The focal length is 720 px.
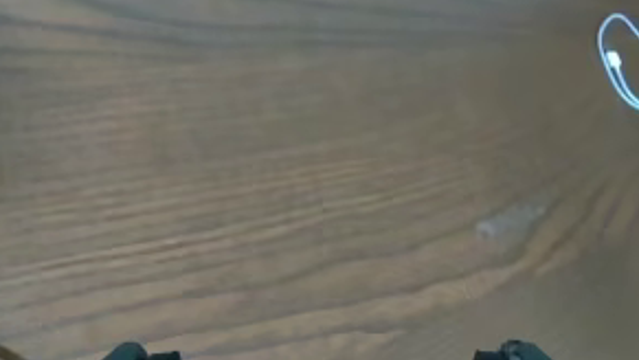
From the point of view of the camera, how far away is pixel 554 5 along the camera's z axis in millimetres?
686

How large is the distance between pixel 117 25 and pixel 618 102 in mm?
505

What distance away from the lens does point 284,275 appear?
0.41m

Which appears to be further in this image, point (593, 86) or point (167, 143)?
point (593, 86)

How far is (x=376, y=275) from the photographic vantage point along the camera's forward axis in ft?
1.47

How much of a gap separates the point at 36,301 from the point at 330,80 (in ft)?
0.78

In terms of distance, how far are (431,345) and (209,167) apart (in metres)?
0.18

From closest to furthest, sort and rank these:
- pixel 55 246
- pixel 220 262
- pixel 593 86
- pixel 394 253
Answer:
pixel 55 246 → pixel 220 262 → pixel 394 253 → pixel 593 86

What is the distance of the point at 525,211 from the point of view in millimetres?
554

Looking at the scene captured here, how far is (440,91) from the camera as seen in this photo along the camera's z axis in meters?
0.54

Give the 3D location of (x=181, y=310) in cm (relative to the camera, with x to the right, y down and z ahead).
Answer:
(-7.0, 6.6, 36.8)

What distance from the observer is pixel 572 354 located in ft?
1.74

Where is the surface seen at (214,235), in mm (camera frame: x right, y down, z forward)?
(-57, 30, 393)

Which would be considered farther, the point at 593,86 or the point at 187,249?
the point at 593,86

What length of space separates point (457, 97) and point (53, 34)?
1.004 ft

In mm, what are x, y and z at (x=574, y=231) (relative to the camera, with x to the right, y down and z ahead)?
(207, 41, 581)

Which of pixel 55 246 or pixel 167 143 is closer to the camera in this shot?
pixel 55 246

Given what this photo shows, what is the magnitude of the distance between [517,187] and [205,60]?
0.890ft

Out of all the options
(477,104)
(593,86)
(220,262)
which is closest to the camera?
(220,262)

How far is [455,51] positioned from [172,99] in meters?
0.26

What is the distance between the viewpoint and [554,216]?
1.877 feet

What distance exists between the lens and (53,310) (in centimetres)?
33.2

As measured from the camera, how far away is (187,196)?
39.0 cm
